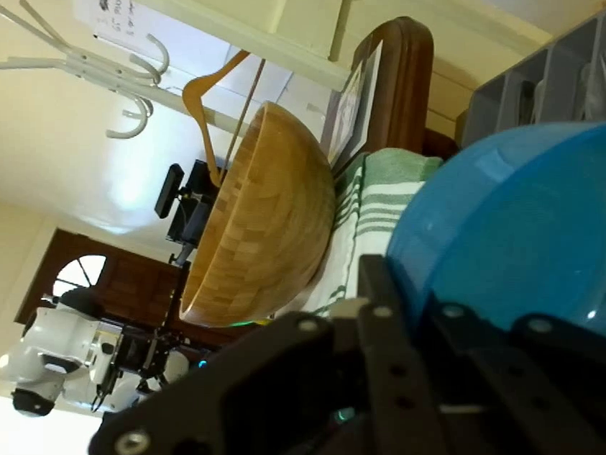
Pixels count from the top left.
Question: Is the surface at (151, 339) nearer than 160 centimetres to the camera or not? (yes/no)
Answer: Yes.

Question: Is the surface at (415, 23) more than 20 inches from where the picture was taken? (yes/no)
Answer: Yes.

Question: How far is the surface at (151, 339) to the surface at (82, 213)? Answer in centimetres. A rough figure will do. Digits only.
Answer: 392

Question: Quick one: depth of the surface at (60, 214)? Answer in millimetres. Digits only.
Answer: 4797

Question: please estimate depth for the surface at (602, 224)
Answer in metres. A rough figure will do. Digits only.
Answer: 0.19

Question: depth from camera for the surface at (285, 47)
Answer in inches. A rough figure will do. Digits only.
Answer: 32

